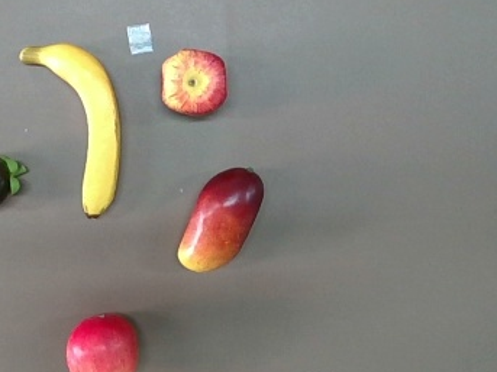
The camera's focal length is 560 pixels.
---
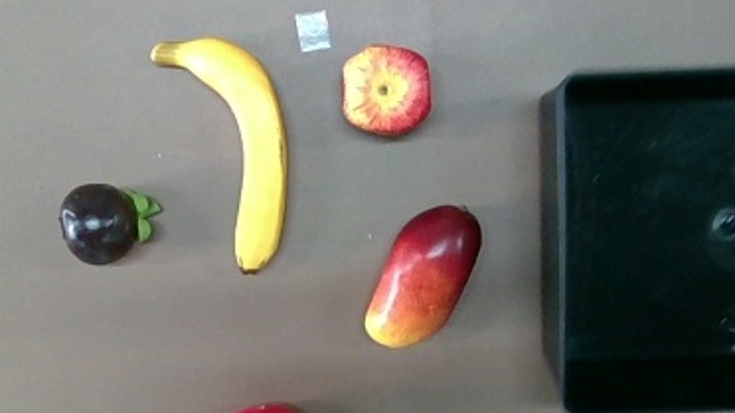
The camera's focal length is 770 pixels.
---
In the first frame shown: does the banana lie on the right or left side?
left

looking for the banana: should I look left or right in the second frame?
left

